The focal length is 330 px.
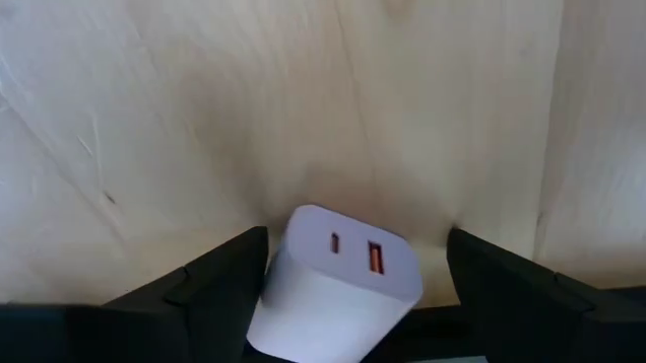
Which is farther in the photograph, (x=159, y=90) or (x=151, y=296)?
(x=159, y=90)

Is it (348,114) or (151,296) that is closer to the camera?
(151,296)

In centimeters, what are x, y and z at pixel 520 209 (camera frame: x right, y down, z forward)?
(6.1, 0.9, 10.1)

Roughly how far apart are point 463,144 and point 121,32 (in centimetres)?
9.2

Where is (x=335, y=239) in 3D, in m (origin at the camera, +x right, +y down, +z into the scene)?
(0.004, 0.017, 0.096)

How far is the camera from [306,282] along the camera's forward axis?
0.086 m

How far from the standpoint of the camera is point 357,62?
79 millimetres

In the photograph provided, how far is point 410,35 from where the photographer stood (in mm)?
76

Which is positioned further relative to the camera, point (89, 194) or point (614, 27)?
point (89, 194)

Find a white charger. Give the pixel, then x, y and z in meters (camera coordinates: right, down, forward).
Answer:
(338,288), at (0.004, 0.028, 0.087)

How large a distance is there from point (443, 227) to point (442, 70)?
2.02 inches

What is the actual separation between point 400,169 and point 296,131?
3.2 cm

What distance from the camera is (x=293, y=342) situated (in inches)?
3.94

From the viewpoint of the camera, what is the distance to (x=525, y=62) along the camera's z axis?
7.7 cm

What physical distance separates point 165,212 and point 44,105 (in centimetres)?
4.4

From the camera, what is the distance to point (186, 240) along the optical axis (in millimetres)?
117

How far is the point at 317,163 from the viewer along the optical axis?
3.78 inches

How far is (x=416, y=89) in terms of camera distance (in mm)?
82
